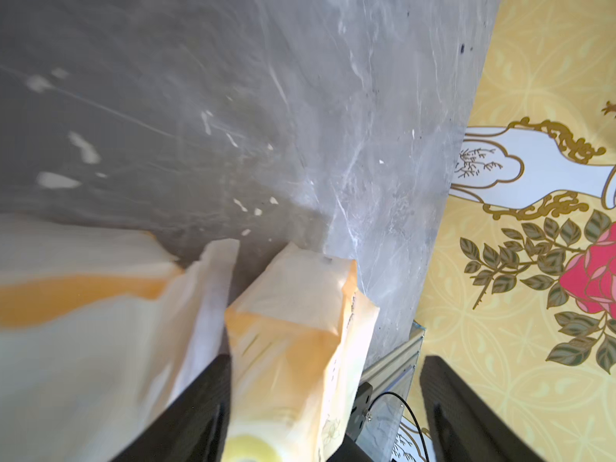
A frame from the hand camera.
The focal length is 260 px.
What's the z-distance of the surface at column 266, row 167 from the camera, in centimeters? 15.8 centimeters
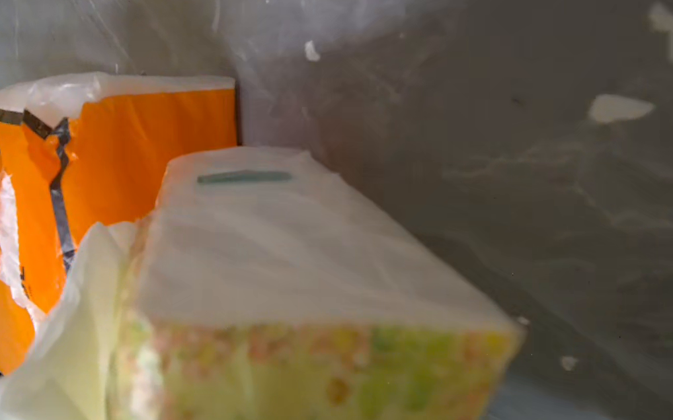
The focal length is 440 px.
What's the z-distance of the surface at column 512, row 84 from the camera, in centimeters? 11.4 centimeters
